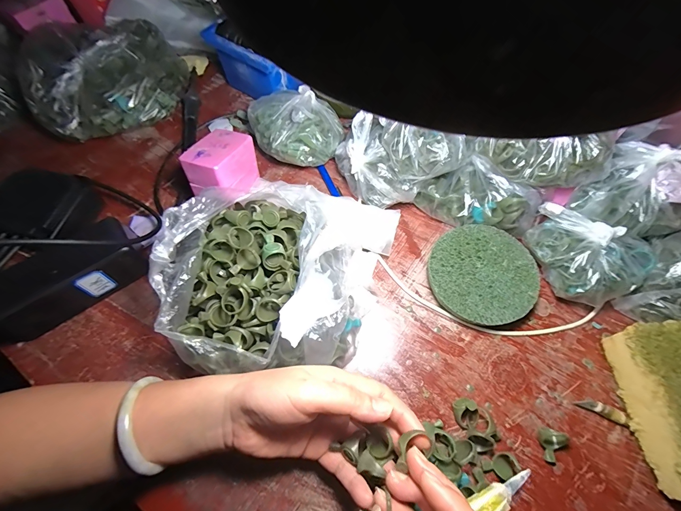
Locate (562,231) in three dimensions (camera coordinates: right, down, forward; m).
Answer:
(0.224, -0.024, 0.319)

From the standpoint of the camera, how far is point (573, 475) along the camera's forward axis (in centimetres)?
27.1

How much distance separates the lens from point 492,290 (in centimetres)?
31.9

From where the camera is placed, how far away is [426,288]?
1.131 ft

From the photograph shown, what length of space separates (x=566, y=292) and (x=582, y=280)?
0.019 m

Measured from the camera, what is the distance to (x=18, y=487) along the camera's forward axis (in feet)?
0.748

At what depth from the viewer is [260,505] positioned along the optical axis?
0.261 meters

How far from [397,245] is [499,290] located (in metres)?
0.115

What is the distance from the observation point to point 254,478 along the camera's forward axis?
0.883 feet

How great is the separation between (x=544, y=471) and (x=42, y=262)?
497 millimetres

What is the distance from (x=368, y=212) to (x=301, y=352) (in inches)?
6.69

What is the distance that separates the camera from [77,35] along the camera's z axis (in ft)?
1.402

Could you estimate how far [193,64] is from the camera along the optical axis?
497 millimetres

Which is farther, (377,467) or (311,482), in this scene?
(311,482)

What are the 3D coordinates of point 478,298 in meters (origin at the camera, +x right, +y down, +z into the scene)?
(0.138, 0.043, 0.316)

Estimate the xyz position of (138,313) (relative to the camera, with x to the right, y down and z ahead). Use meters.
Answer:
(-0.212, 0.061, 0.332)

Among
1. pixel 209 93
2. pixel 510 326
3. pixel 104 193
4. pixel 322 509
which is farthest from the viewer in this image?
pixel 209 93

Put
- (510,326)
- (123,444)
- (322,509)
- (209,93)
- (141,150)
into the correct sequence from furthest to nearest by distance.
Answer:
(209,93) > (141,150) > (510,326) > (322,509) > (123,444)

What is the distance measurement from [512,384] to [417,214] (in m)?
0.206

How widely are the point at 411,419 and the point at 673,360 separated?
0.775 ft

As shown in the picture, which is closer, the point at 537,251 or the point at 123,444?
the point at 123,444

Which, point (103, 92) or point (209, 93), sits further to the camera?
point (209, 93)

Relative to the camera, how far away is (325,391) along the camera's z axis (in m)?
0.224
